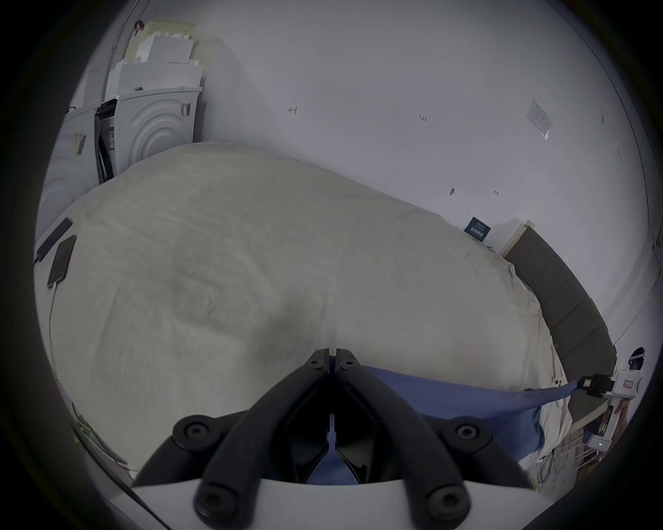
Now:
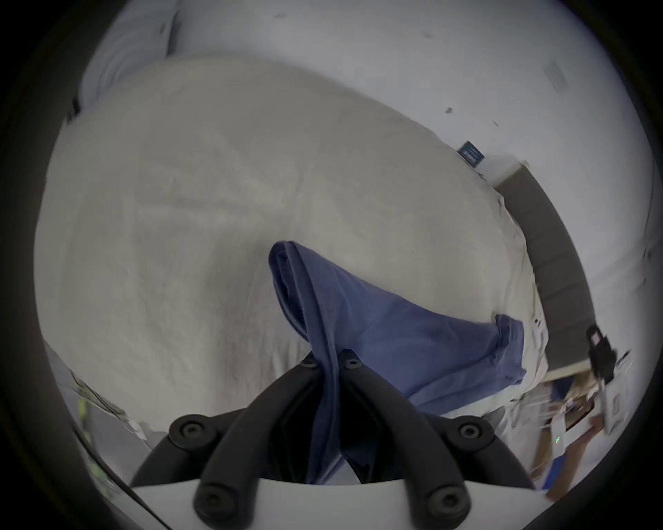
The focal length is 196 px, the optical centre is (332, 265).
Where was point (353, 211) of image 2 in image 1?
[376, 331]
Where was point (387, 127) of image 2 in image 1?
[400, 225]
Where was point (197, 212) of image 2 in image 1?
[235, 337]
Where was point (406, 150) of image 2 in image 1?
[419, 248]
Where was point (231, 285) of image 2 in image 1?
hidden
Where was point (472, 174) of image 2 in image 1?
[481, 251]
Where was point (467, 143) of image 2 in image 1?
[473, 219]
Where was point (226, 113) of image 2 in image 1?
[254, 223]
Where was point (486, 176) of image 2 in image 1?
[494, 248]
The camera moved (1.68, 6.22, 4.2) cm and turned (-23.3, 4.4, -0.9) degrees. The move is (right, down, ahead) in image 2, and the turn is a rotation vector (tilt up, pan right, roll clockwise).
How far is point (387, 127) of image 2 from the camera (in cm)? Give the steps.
Match in image 1: (400, 225)
Lens distortion: too large to triangulate
Estimated depth ≈ 52.5 cm
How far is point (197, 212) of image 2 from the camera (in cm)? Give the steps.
Match in image 1: (235, 337)
Lens distortion: too large to triangulate
Estimated depth ≈ 19.6 cm
